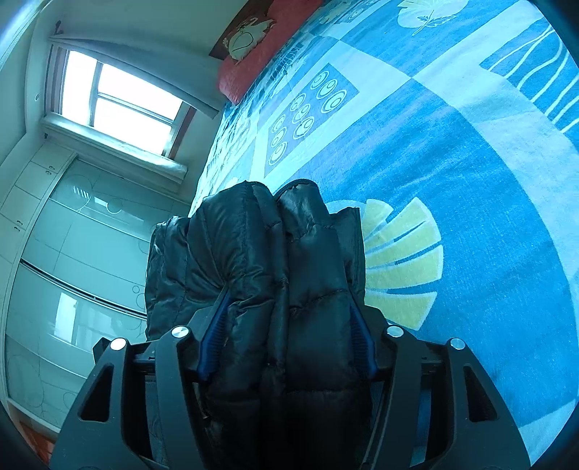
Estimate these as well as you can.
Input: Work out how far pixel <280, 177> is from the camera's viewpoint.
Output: 24.8 cm
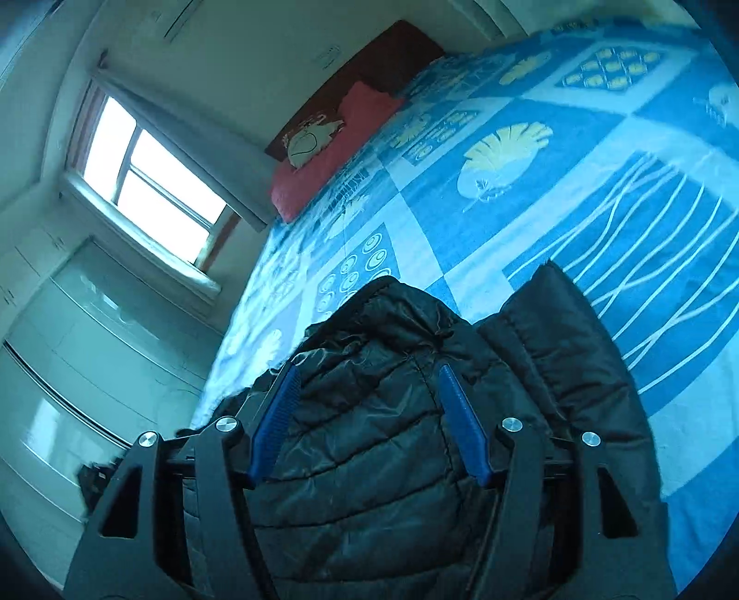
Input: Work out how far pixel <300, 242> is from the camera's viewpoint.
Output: 81.1 cm
